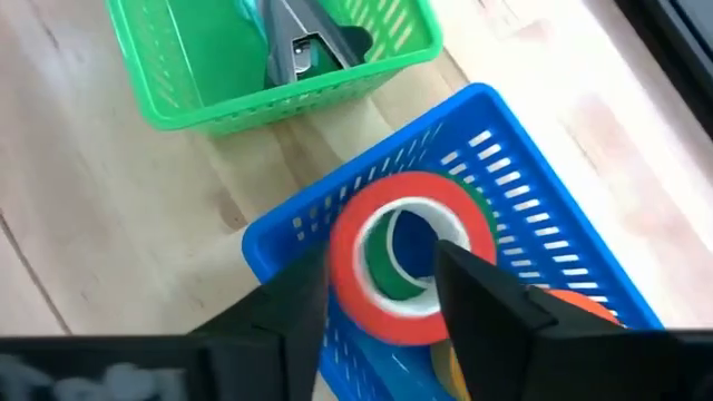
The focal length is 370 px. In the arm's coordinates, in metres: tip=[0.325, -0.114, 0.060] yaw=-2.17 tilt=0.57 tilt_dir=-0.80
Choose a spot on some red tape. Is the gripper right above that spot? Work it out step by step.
Red tape: pixel (379, 312)
Spot straight below the gripper: (381, 263)
Gap right in the image ≈ -0.003 m
Gap up in the image ≈ -0.015 m
Image right, in the arm's axes = (cos(yaw), sin(yaw)) = (cos(-2.17), sin(-2.17)) = (-0.564, -0.826)
Image up, in the arm's axes = (-sin(yaw), cos(yaw)) = (0.826, -0.564)
Move = gap right * image right + gap up * image up = -0.003 * (-0.564, -0.826) + (-0.015) * (0.826, -0.564) = (-0.011, 0.011) m
Goal = tip + move = (0.325, -0.114) + (-0.011, 0.011) = (0.314, -0.103) m
Distance to move = sqrt((-0.011)^2 + 0.011^2) = 0.016 m
Lined up (within 0.02 m)? 0.016 < 0.02, so yes
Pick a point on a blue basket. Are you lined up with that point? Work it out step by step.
Blue basket: pixel (489, 111)
Spot straight below the gripper: (381, 263)
Gap right in the image ≈ 0.037 m
Gap up in the image ≈ 0.052 m
Image right, in the arm's axes = (cos(yaw), sin(yaw)) = (cos(-2.17), sin(-2.17)) = (-0.564, -0.826)
Image up, in the arm's axes = (-sin(yaw), cos(yaw)) = (0.826, -0.564)
Move = gap right * image right + gap up * image up = 0.037 * (-0.564, -0.826) + 0.052 * (0.826, -0.564) = (0.022, -0.060) m
Goal = tip + move = (0.325, -0.114) + (0.022, -0.060) = (0.347, -0.174) m
Distance to move = sqrt(0.022^2 + (-0.060)^2) = 0.064 m
Lined up (within 0.02 m)? 0.064 >= 0.02, so no
